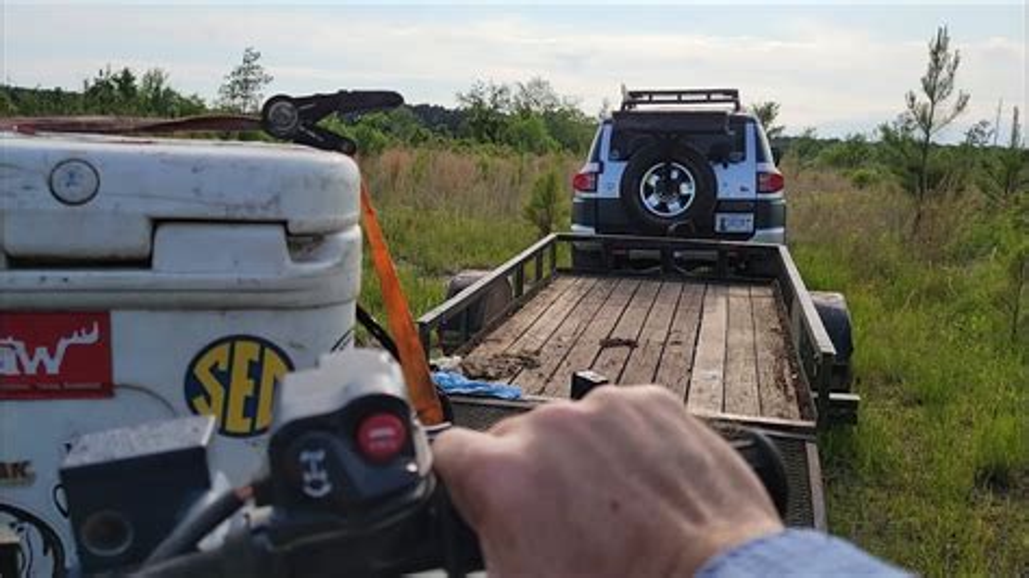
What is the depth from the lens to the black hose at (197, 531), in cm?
87.1
